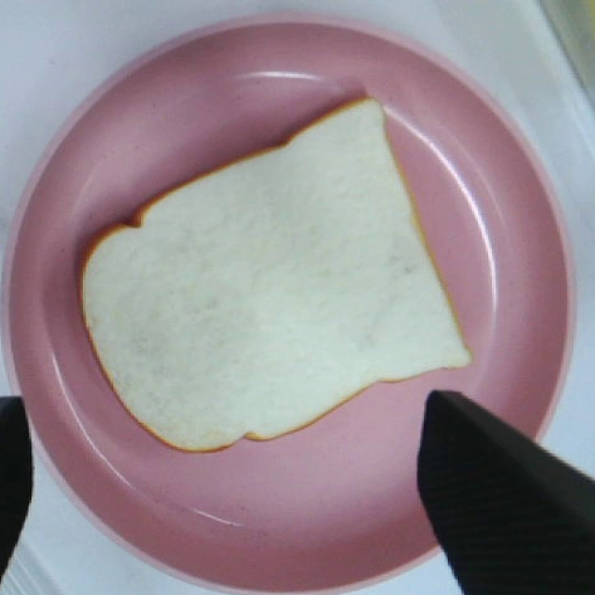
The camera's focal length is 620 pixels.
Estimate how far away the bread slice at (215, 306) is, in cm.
22.4
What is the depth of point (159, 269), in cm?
21.8
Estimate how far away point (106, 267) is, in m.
0.220
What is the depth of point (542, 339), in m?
0.239
